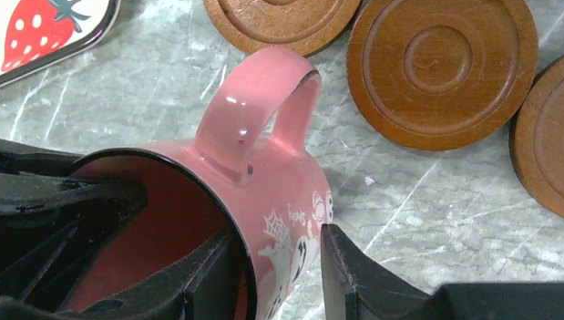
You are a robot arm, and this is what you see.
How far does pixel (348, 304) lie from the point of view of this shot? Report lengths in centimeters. 7.2
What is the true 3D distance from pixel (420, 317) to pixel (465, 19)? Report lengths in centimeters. 23.7
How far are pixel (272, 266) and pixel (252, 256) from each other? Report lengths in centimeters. 1.4
